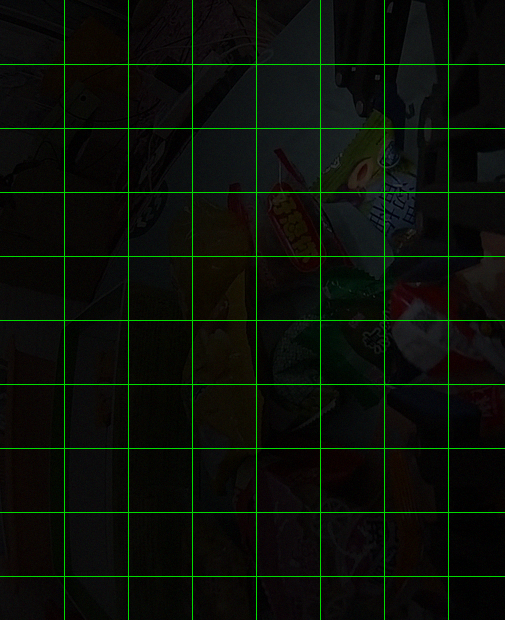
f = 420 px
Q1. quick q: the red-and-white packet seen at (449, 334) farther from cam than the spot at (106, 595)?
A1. nope

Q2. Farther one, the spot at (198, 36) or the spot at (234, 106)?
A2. the spot at (198, 36)

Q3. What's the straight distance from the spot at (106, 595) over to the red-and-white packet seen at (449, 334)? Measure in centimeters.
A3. approx. 38.9 centimeters

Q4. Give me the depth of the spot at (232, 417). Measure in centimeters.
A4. approx. 17.4 centimeters

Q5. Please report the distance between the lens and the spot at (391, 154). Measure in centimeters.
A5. approx. 15.7 centimeters

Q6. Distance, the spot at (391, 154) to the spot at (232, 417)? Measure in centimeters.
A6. approx. 12.8 centimeters

